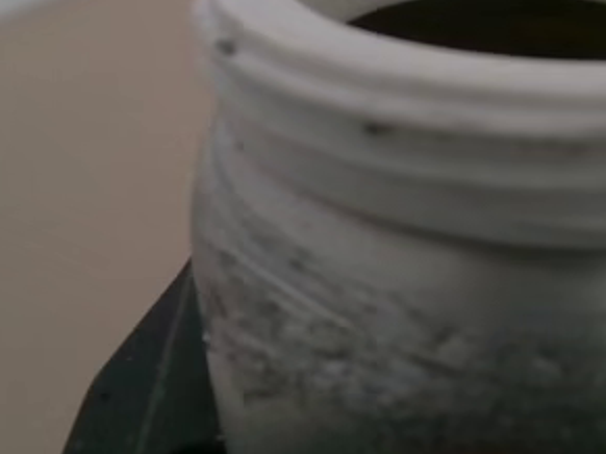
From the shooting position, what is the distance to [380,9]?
0.065m

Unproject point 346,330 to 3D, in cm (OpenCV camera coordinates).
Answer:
(0.3, 0.7, 5.6)

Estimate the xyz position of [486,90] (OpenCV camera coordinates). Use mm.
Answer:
(12, -9, 53)

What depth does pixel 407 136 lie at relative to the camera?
54 mm

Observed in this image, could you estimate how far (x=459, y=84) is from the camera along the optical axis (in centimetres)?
5.3

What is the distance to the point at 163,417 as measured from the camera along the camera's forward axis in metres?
0.065

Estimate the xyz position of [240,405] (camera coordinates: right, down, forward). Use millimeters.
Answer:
(-4, 13, 60)

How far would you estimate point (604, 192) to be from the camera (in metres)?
0.053

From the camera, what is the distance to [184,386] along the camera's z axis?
68 mm

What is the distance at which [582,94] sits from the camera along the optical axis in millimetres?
53

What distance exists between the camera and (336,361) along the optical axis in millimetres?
56

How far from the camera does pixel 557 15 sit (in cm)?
6.6
